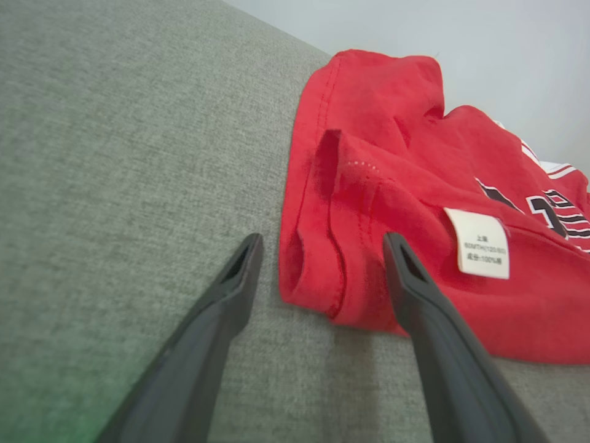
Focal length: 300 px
Quick one: depth of the point at (x=149, y=272)? Report lengths in millimetres. Number only.
83

depth from camera for the point at (x=53, y=295)
Report lengths in millimetres. Number only.
72

Depth comparison between the point at (x=230, y=185) and the point at (x=582, y=44): which is farther?
point at (x=582, y=44)

From the point at (x=204, y=145), how far is the point at (x=239, y=76)? Report lengths in millimetres. Number only.
62

closest to cam between the point at (x=204, y=145) and the point at (x=375, y=114)?
point at (x=204, y=145)

